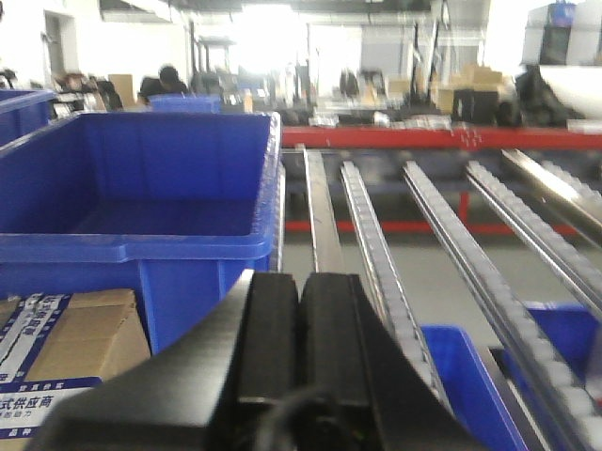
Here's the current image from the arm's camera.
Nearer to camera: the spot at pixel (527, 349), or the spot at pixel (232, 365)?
The spot at pixel (232, 365) is the nearer one.
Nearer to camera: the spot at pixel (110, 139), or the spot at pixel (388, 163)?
The spot at pixel (110, 139) is the nearer one.
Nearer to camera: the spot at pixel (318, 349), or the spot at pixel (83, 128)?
The spot at pixel (318, 349) is the nearer one.
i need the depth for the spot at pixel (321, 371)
The depth is 0.081 m.
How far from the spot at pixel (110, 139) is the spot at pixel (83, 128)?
About 0.048 m apart.
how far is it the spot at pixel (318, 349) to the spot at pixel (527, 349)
Close to 0.500 m.
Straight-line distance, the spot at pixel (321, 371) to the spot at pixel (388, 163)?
approx 1.037 m
